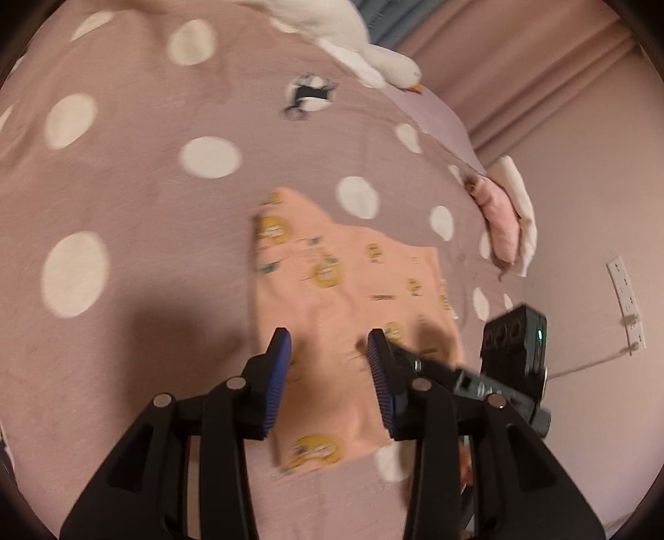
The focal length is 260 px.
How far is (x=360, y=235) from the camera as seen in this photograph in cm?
30.6

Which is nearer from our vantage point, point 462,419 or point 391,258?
point 462,419

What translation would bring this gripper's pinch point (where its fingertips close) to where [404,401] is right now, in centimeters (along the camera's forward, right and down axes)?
(-5.7, 2.4, 0.8)

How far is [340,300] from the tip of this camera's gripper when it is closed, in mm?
117

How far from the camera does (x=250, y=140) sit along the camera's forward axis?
0.270 m

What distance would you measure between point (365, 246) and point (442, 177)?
11.29 inches

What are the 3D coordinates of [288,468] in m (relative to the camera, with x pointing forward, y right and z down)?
(0.152, -0.035, 0.151)

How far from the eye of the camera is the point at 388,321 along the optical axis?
0.274 meters

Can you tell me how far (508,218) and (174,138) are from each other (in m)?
0.645

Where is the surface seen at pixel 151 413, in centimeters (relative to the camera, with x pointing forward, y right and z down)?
(5.6, -5.7, 4.5)

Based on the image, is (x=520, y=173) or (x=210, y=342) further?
(x=520, y=173)

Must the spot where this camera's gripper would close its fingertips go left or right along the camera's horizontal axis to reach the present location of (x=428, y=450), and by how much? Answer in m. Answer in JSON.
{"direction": "right", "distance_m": 0.025}

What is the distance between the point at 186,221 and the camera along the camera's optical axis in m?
0.195

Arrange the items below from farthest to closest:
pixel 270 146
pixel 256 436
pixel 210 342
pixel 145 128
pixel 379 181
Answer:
1. pixel 379 181
2. pixel 270 146
3. pixel 145 128
4. pixel 210 342
5. pixel 256 436

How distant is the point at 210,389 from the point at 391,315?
0.203 m

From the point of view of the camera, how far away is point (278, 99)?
291 millimetres

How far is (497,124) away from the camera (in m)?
1.007

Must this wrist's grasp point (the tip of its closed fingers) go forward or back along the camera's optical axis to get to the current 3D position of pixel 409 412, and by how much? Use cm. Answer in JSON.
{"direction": "back", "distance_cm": 6.0}

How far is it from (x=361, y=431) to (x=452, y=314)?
0.236m

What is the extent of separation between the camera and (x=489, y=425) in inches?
2.24

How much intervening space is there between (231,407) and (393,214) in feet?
1.164

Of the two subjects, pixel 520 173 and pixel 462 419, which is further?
pixel 520 173

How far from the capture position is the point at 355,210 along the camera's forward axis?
33.3 cm

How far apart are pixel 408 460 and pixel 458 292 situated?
28.7 cm

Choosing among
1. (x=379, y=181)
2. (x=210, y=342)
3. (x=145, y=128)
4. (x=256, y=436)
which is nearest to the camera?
(x=256, y=436)

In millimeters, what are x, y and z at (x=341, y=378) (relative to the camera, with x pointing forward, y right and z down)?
(208, 7, 92)

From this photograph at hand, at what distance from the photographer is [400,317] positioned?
286mm
